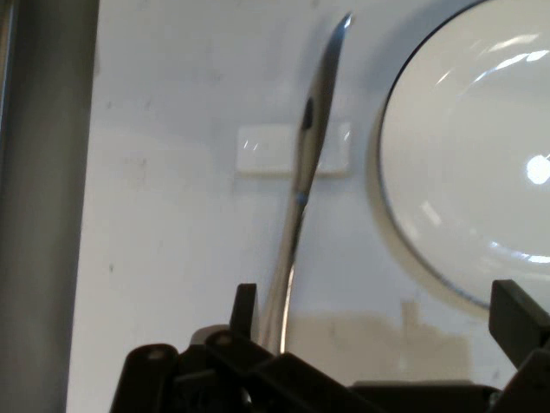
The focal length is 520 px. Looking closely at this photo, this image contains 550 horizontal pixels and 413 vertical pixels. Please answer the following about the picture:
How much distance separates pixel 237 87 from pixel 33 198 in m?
0.187

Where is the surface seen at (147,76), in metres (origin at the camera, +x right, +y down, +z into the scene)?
(-0.090, -0.092, 0.372)

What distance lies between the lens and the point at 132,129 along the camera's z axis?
1.216 ft

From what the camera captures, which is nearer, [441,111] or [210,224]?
[441,111]

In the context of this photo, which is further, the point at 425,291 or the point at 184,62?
the point at 184,62

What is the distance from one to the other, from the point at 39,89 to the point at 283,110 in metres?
0.210

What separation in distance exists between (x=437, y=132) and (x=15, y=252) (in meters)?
0.323

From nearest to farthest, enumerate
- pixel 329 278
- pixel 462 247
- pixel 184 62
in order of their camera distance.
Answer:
1. pixel 462 247
2. pixel 329 278
3. pixel 184 62

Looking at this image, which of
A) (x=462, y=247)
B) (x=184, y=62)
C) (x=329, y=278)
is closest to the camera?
(x=462, y=247)

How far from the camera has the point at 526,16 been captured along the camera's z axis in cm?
29.4

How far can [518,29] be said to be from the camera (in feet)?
0.974

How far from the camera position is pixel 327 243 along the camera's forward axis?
0.327m

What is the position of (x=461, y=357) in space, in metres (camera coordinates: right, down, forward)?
(0.106, 0.086, 0.301)

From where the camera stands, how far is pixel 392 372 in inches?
12.20

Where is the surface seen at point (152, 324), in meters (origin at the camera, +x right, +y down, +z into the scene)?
(-0.082, 0.079, 0.352)

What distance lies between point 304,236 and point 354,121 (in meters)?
0.079

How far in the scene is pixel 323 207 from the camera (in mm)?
330

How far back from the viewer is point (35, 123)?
41.7cm

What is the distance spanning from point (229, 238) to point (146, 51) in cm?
14.7

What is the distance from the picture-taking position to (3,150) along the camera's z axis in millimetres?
422

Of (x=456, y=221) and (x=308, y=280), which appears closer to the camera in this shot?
(x=456, y=221)

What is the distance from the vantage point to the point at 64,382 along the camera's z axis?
1.240 feet

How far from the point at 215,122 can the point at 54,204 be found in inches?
5.80
